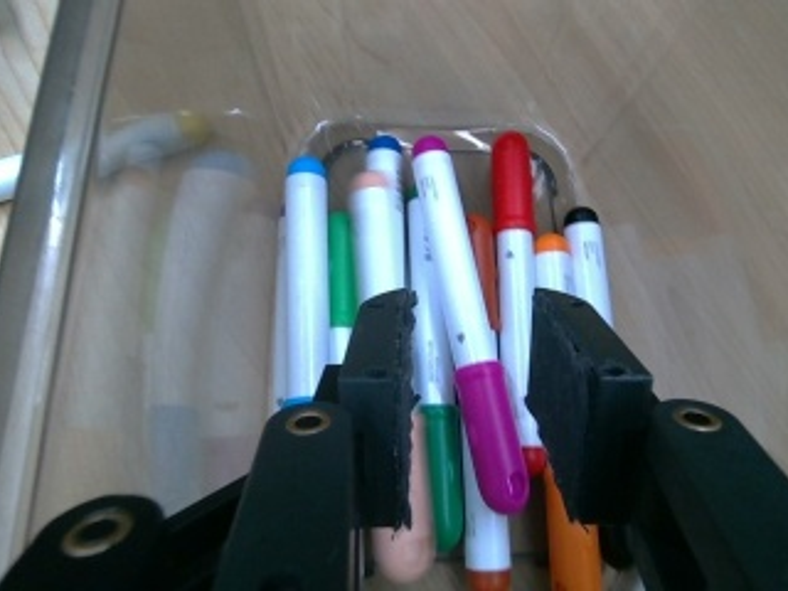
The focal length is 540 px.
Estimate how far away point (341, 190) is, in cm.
22.4
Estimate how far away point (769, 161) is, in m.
0.257
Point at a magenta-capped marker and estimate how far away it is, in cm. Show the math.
Position in the image: (503, 476)
Edge pixels: (476, 365), (511, 514)
Size in the image = sqrt((511 - 476)^2 + (514 - 365)^2) = 153 px
Physical size: about 4.8 cm
Depth = focal length * physical size / size in the image = 540 * 4.8 / 153 = 16.9 cm
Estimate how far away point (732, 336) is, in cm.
22.6
